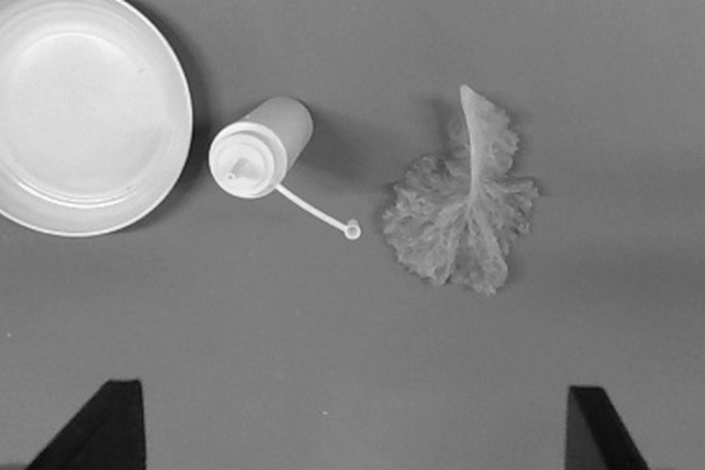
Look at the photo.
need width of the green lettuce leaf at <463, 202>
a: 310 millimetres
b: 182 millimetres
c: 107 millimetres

c

